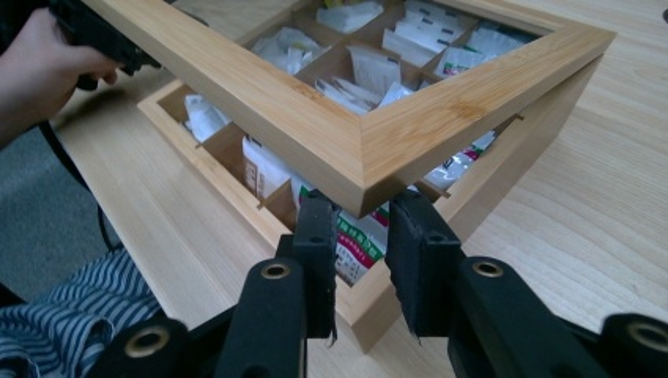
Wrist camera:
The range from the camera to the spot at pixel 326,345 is 0.210 meters.
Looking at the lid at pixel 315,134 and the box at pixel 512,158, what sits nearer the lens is the lid.
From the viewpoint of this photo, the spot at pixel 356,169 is 0.087 meters away.
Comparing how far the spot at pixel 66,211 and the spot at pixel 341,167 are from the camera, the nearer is the spot at pixel 341,167.
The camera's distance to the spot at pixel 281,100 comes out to 0.115 meters.
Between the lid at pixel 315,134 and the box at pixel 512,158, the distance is 0.143 meters.
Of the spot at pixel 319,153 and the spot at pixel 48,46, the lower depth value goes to the spot at pixel 319,153.
